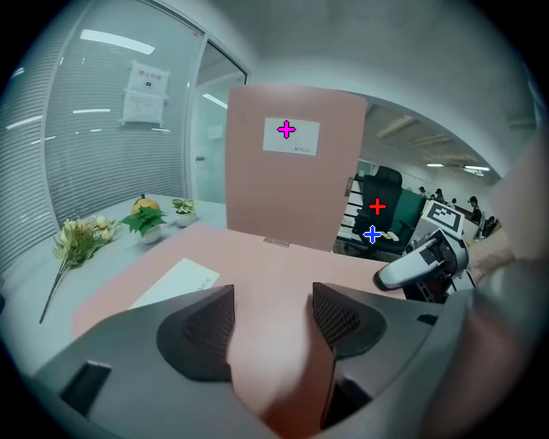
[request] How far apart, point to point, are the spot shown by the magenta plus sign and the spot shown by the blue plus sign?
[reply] 57.1 in
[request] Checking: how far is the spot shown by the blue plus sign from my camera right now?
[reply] 45.9 in
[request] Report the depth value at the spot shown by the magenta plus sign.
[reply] 7.3 in
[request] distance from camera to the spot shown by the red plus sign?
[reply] 48.4 in
